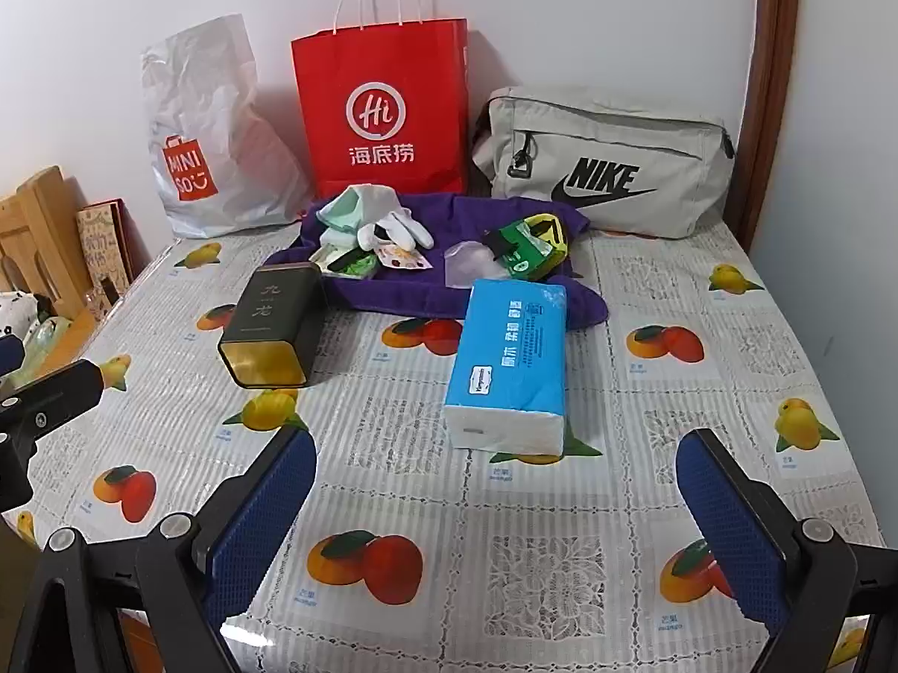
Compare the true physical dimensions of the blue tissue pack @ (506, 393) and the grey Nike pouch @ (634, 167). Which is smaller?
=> blue tissue pack
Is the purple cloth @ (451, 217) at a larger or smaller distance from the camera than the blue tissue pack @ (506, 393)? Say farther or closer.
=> farther
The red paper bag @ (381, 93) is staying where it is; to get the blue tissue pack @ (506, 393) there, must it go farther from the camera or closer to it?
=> farther
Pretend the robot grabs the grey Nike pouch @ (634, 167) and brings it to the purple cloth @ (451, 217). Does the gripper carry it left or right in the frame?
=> left
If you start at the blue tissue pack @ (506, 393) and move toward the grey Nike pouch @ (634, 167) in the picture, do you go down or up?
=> up
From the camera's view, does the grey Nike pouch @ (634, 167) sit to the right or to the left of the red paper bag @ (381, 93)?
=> right
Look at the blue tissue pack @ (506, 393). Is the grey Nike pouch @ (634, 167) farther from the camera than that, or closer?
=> farther
